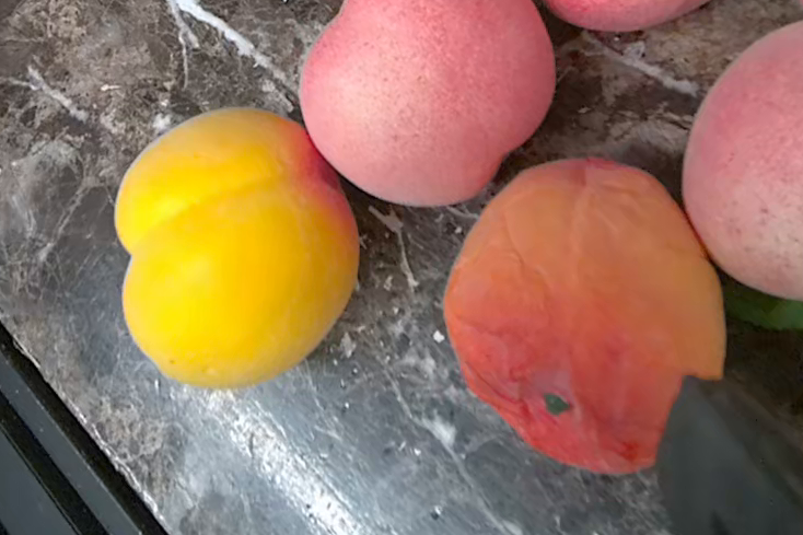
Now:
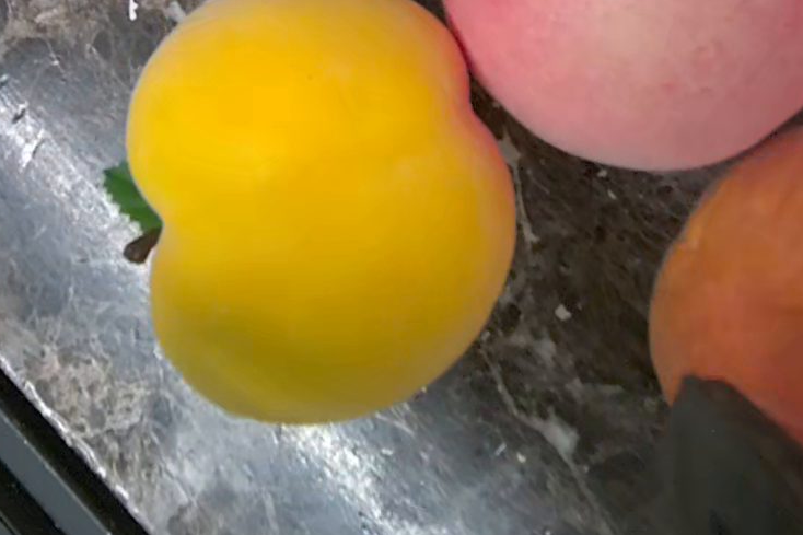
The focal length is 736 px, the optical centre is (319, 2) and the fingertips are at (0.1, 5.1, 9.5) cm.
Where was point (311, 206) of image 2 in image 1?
[194, 228]
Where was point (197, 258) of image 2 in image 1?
[140, 270]
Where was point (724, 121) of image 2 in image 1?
[438, 156]
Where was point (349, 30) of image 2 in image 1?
[227, 132]
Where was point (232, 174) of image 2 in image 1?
[157, 216]
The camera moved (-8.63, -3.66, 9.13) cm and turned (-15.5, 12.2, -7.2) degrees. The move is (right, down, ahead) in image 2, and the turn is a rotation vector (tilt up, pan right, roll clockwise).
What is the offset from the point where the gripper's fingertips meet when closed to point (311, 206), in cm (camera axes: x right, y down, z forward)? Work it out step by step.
Same point in image 1: (194, 228)
Lens distortion: small
With the camera's turn undone = (194, 228) rotated by (15.5, -12.2, 7.2) degrees = (17, 2)
Disparity in x = 17 - 311 = -294 px
Pixels from centre = 17 - 319 = -302 px
Depth = (focal length × move right - pixels from centre × move ahead) / disparity = (736 × (-8.63) - (-302) × 9.13) / (-294) = (-6351.68 - (-2757.26)) / (-294) = -3594.42 / (-294) = 12.2 cm
Right of the camera ≈ -0.1 cm
Down from the camera ≈ 3.2 cm
From the fingertips = (right, down, depth) - fingertips = (-0.1, 3.2, 12.2) - (0.1, 5.1, 9.5) = (-0.2, -1.9, 2.7) cm
Would closing now pinch that exact spot? no
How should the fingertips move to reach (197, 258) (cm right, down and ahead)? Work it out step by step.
Same point in image 1: (140, 270)
Lens distortion: small
With the camera's turn undone = (140, 270) rotated by (15.5, -12.2, 7.2) degrees = (-44, 38)
Disparity in x = -44 - 197 = -241 px
Pixels from centre = -44 - 319 = -363 px
Depth = (focal length × move right - pixels from centre × move ahead) / disparity = (736 × (-8.63) - (-363) × 9.13) / (-241) = (-6351.68 - (-3314.19)) / (-241) = -3037.49 / (-241) = 12.6 cm
Right of the camera ≈ -2.1 cm
Down from the camera ≈ 4.1 cm
From the fingertips = (right, down, depth) - fingertips = (-2.1, 4.1, 12.6) - (0.1, 5.1, 9.5) = (-2.2, -1.0, 3.1) cm
Would closing now pinch that exact spot? no
